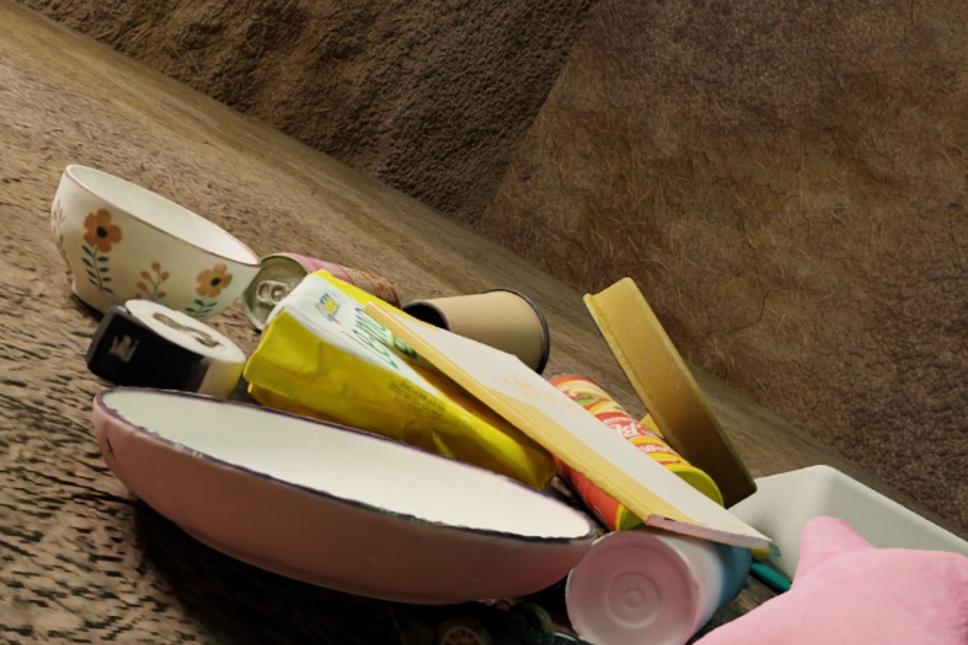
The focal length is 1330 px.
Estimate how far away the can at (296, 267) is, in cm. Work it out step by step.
Edge pixels: (242, 311), (391, 284)
True span across the line of sight ~ 10.7 cm
Apparent span = sqrt((391 - 242)**2 + (311 - 284)**2) = 151 px
Depth = focal length * true span / apparent span = 1330 * 10.7 / 151 = 94.2 cm
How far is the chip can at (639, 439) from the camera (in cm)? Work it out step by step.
Edge pixels: (561, 375), (717, 503)
True span across the line of sight ~ 14.0 cm
Apparent span = sqrt((717 - 561)**2 + (503 - 375)**2) = 202 px
Depth = focal length * true span / apparent span = 1330 * 14.0 / 202 = 92.2 cm
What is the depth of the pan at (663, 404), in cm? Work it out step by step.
Edge pixels: (607, 287), (734, 503)
True span across the line of sight ~ 20.5 cm
Apparent span = sqrt((734 - 607)**2 + (503 - 287)**2) = 251 px
Depth = focal length * true span / apparent span = 1330 * 20.5 / 251 = 108.6 cm
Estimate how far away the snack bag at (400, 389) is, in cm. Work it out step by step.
Edge pixels: (242, 373), (556, 469)
True span across the line of sight ~ 18.0 cm
Apparent span = sqrt((556 - 242)**2 + (469 - 373)**2) = 328 px
Depth = focal length * true span / apparent span = 1330 * 18.0 / 328 = 73.0 cm
